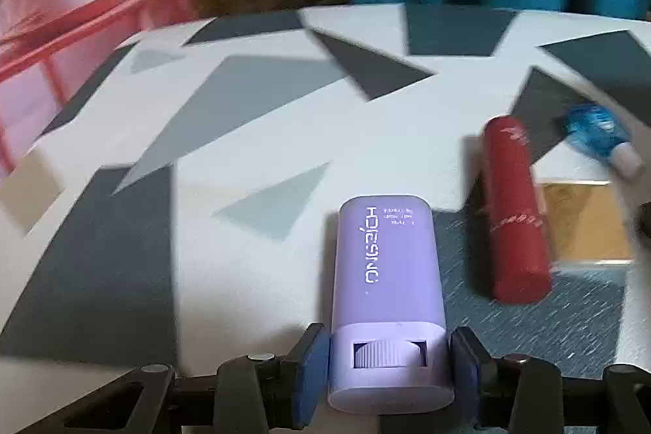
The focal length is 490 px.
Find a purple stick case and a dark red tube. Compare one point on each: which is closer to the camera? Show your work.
Purple stick case: at (387, 270), depth ≈ 16.0 cm
Dark red tube: at (514, 212), depth ≈ 19.5 cm
Depths: 16.0 < 19.5
Closer to the camera: purple stick case
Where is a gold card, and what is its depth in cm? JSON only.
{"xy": [588, 221], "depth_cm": 21.4}
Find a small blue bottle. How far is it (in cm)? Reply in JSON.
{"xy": [598, 130], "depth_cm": 24.4}
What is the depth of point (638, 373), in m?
0.087
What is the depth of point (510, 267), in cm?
17.9
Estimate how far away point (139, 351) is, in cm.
17.8
